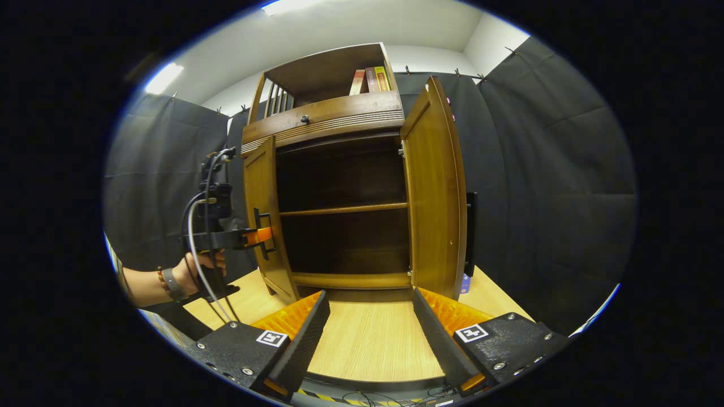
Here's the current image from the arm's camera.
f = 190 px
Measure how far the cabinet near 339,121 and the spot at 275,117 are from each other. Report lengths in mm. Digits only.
252
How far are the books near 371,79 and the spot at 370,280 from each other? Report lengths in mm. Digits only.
911
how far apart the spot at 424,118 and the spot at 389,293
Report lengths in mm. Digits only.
660
